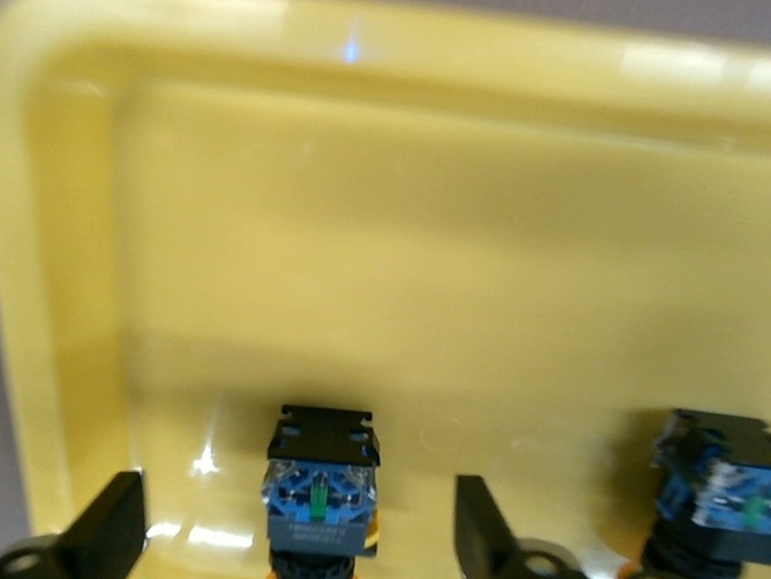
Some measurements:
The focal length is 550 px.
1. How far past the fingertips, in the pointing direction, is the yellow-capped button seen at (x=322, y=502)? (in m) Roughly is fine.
0.01 metres.
